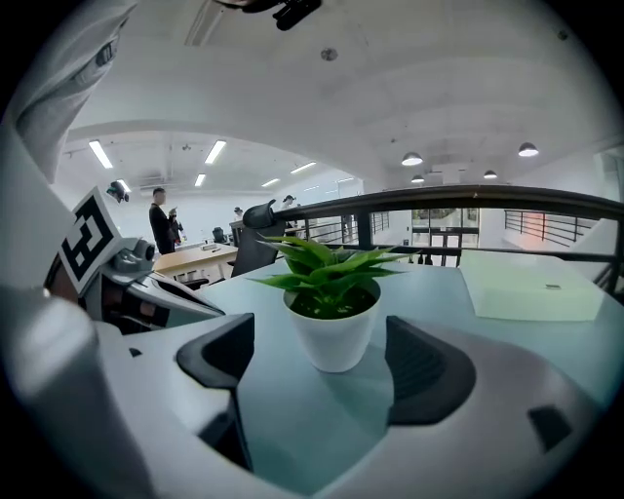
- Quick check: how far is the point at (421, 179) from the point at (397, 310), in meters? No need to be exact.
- About 6.64 m.
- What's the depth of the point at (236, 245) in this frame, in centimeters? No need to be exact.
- Estimated at 157 cm.
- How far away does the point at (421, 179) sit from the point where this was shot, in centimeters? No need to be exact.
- Roughly 481 cm from the viewpoint.
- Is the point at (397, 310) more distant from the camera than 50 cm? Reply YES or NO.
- NO
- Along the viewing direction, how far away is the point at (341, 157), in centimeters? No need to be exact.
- Around 335 cm.
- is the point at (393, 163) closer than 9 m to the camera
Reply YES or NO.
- YES
